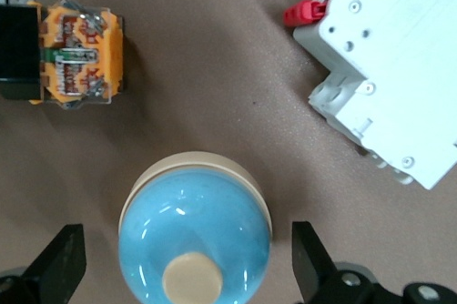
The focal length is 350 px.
Measured at the fingertips, my distance to the white circuit breaker at (400, 54) is 0.115 metres.
The distance separating the orange push-button switch at (27, 54) from the fingertips is 0.102 metres.
